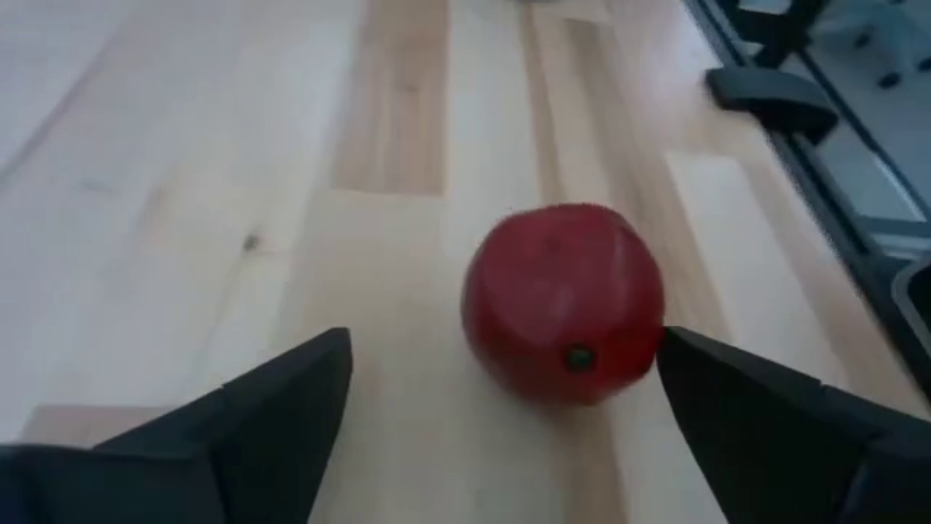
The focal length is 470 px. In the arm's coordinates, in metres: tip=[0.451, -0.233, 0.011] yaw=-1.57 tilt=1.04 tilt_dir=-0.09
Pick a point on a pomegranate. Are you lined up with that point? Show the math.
Pomegranate: pixel (565, 304)
Spot straight below the gripper: (511, 348)
Offset right in the image ~ 0.007 m
Offset up in the image ~ 0.000 m
Image right, in the arm's axes = (cos(yaw), sin(yaw)) = (cos(-1.57), sin(-1.57)) = (0.001, -1.000)
Image up, in the arm's axes = (-sin(yaw), cos(yaw)) = (1.000, 0.001)
Move = offset right * image right + offset up * image up = 0.007 * (0.001, -1.000) + 0.000 * (1.000, 0.001) = (0.000, -0.007) m
New position = tip + move = (0.451, -0.233) + (0.000, -0.007) = (0.451, -0.240) m
Distance to move = sqrt(0.000**2 + (-0.007)**2) = 0.007 m
Lined up (within 0.02 m)? 0.007 < 0.02, so yes
